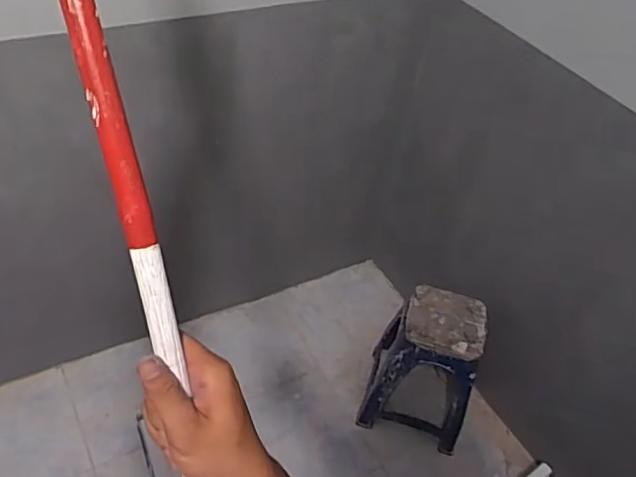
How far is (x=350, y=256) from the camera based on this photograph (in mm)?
2225

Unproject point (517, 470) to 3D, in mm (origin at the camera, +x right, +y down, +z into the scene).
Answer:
(607, 706, 1765)

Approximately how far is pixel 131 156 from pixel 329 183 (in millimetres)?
1681

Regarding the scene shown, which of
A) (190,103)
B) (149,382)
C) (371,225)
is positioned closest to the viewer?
(149,382)

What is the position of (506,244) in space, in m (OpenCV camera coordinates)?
(0.604, 0.018, 1.856)

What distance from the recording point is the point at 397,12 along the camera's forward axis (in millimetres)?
1604

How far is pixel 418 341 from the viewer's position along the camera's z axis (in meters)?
1.582

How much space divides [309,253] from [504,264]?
0.702 meters

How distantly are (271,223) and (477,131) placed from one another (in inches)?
27.95

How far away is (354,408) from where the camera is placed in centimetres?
191.0

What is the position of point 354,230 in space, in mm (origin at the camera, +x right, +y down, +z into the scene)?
(137, -30, 2155)

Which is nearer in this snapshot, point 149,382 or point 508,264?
point 149,382

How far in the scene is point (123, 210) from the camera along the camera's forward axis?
0.419 m

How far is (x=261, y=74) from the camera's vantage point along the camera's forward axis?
66.42 inches

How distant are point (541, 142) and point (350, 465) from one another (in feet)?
3.742

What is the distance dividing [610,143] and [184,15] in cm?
104.6

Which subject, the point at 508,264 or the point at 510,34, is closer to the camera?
the point at 510,34

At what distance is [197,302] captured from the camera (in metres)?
1.923

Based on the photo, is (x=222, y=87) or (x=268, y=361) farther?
(x=268, y=361)

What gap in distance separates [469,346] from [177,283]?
918mm

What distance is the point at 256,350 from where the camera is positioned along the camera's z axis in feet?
6.645

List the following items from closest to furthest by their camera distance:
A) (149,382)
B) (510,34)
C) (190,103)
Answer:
(149,382)
(510,34)
(190,103)

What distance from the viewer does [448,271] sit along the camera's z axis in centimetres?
209.1
